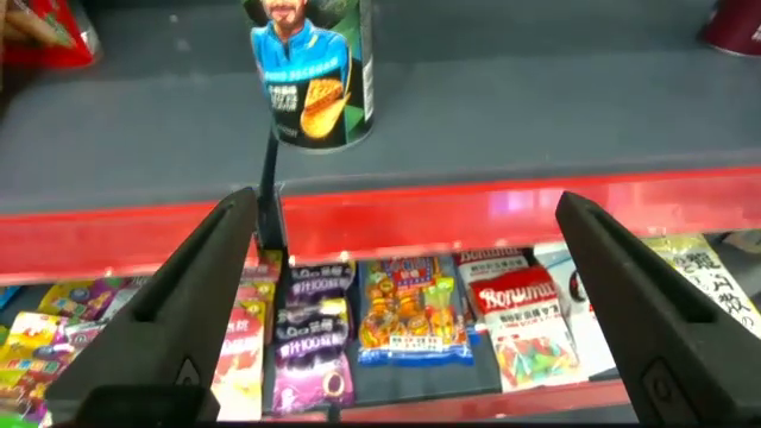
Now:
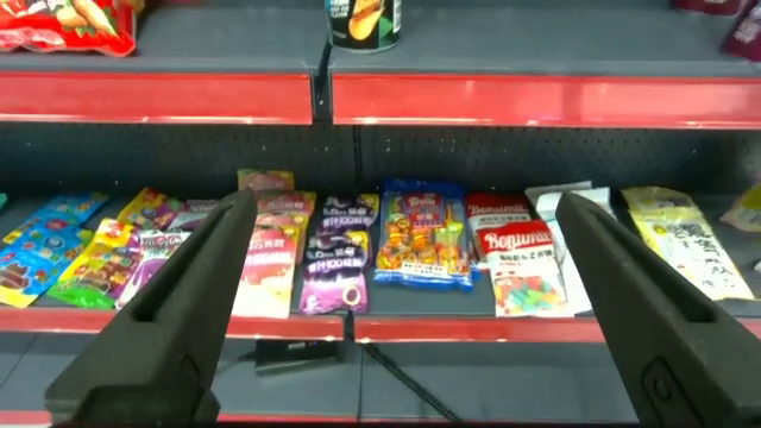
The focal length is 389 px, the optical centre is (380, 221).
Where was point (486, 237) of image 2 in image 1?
[482, 293]
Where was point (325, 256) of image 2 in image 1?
[298, 333]
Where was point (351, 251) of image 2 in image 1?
[328, 324]
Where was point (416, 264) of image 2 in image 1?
[406, 337]
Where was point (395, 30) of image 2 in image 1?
[367, 117]
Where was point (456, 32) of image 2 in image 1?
[447, 103]
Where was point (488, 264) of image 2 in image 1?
[486, 325]
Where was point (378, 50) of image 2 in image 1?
[344, 148]
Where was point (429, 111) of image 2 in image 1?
[426, 237]
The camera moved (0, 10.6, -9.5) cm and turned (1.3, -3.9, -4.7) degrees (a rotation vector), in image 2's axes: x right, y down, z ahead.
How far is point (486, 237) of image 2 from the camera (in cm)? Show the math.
Same point in image 1: (482, 293)
Lens distortion: small
Corrected for the turn = (482, 293) rotated by (-1.3, 3.9, 4.7) degrees = (505, 313)
Shift in y = 313 - 237 = 76 px
Pixels from centre = 313 - 221 = 92 px
Depth = (focal length · move down - pixels from centre · move ahead) / shift = (389 · 10.6 - 92 · (-9.5)) / 76 = (4123.4 - (-874)) / 76 = 4997.4 / 76 = 65.8 cm
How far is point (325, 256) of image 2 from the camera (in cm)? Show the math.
Same point in image 1: (298, 333)
Lens distortion: small
Corrected for the turn = (298, 333) rotated by (-1.3, 3.9, 4.7) degrees = (316, 335)
Shift in y = 335 - 256 = 79 px
Pixels from centre = 335 - 221 = 114 px
Depth = (focal length · move down - pixels from centre · move ahead) / shift = (389 · 10.6 - 114 · (-9.5)) / 79 = (4123.4 - (-1083)) / 79 = 5206.4 / 79 = 65.9 cm
